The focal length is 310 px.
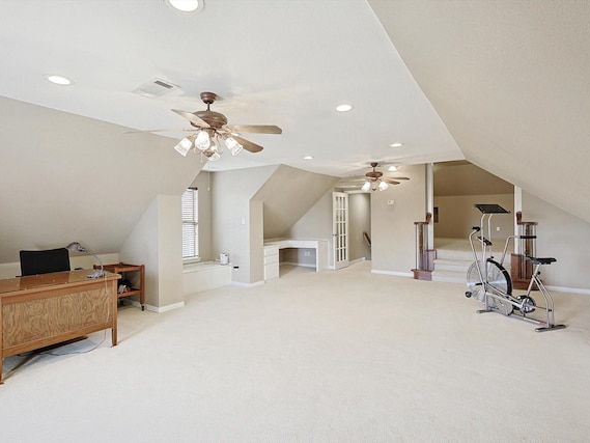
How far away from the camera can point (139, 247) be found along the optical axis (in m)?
4.86

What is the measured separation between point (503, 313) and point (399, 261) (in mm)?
3031

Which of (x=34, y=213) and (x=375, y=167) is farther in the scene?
(x=375, y=167)

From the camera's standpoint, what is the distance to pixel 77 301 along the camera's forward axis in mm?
3160

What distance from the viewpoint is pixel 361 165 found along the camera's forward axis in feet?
20.6

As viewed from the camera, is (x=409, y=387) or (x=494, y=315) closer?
(x=409, y=387)

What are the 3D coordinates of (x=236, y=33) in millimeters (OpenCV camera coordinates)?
(-321, -1029, 1689)

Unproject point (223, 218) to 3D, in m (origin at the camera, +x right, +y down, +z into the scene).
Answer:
(-1.52, -0.07, 6.51)

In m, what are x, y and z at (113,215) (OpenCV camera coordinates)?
(-2.69, -0.09, 4.47)

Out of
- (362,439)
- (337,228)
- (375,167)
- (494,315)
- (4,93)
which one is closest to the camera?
(362,439)

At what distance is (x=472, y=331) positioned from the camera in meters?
3.83

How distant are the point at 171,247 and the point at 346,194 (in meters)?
5.46

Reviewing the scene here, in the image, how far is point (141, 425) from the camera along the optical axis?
2065 millimetres

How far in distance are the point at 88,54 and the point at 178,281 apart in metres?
3.65

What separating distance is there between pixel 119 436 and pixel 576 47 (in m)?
2.98

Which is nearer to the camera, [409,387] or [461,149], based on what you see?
[409,387]

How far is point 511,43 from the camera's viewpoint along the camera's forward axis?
129cm

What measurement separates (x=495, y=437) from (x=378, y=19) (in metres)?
2.55

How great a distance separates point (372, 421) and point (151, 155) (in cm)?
376

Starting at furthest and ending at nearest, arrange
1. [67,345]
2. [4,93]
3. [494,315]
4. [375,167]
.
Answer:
1. [375,167]
2. [494,315]
3. [67,345]
4. [4,93]

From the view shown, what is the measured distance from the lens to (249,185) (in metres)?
6.12

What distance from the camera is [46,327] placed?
2927 millimetres

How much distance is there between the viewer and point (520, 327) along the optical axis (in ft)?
13.1
